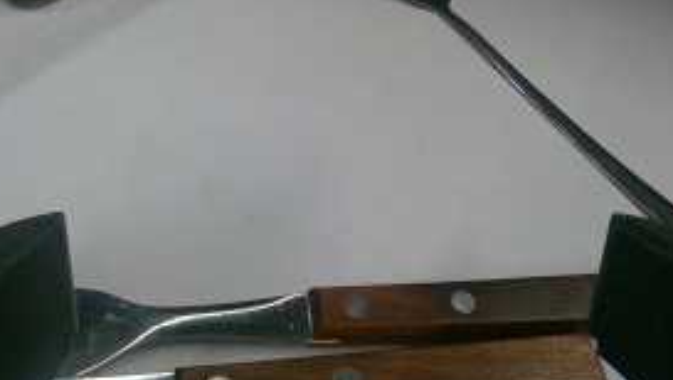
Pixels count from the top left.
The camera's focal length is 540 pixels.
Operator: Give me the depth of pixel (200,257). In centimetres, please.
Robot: Looks like 14.0 cm.
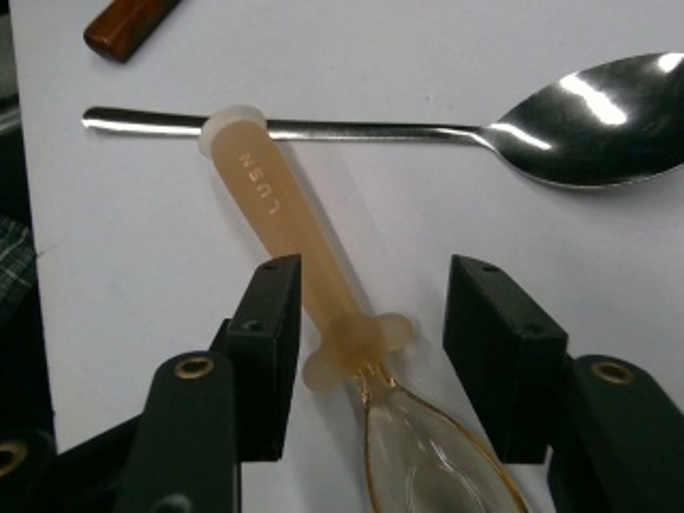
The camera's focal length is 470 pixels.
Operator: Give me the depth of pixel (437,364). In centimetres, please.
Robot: Looks like 10.8 cm.
